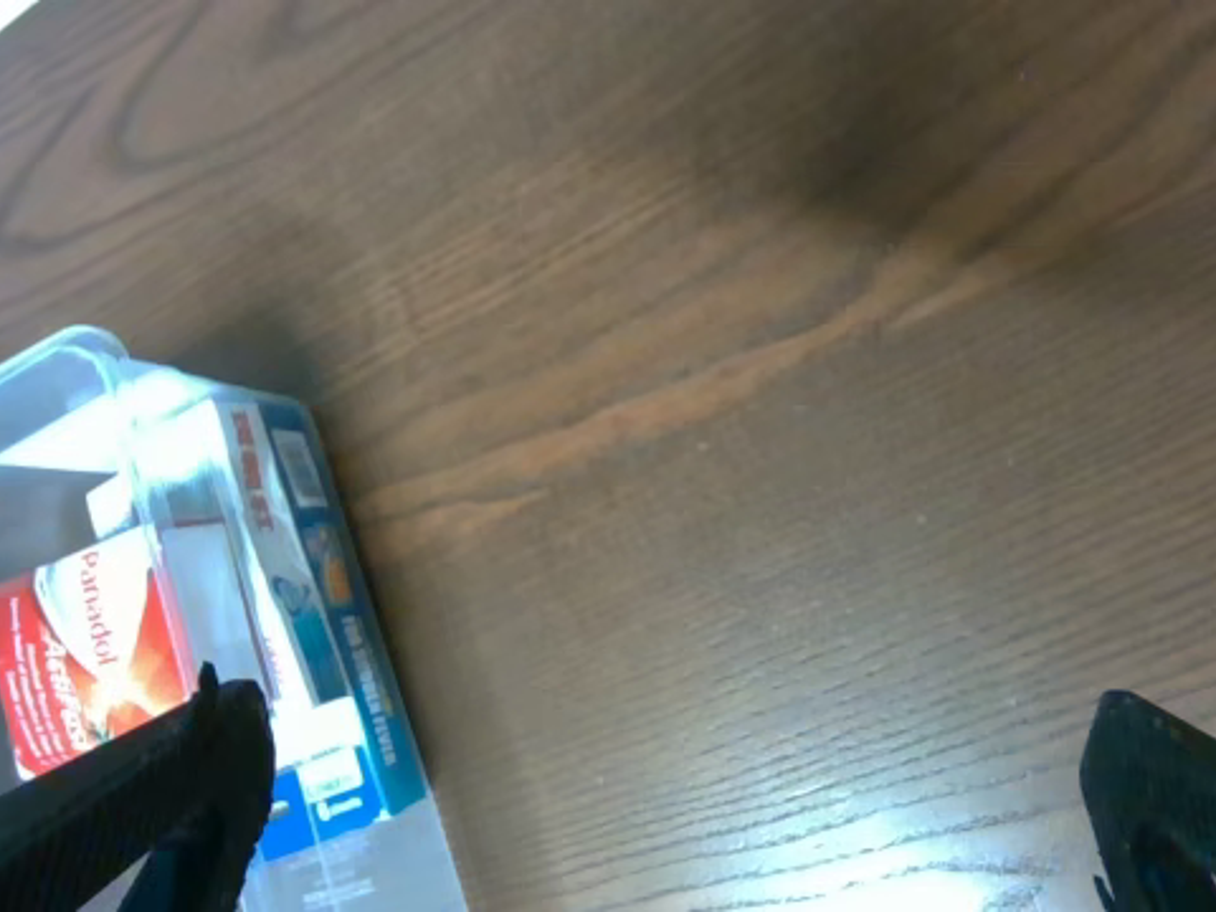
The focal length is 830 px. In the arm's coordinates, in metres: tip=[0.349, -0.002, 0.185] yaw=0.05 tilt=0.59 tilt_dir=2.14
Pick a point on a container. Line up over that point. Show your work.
Container: at (67, 454)
Spot straight below the gripper: (858, 596)
Offset right in the image ≈ -0.300 m
Offset up in the image ≈ 0.050 m
Image right, in the arm's axes = (cos(yaw), sin(yaw)) = (cos(0.05), sin(0.05)) = (0.999, 0.050)
Image up, in the arm's axes = (-sin(yaw), cos(yaw)) = (-0.050, 0.999)
Move = offset right × image right + offset up × image up = -0.300 × (0.999, 0.050) + 0.050 × (-0.050, 0.999) = (-0.302, 0.035) m
Goal = tip + move = (0.349, -0.002) + (-0.302, 0.035) = (0.047, 0.033) m
Distance to move = √((-0.302)² + 0.035²) = 0.304 m
Lined up to begin with (within 0.02 m)? 0.304 ≥ 0.02, so no
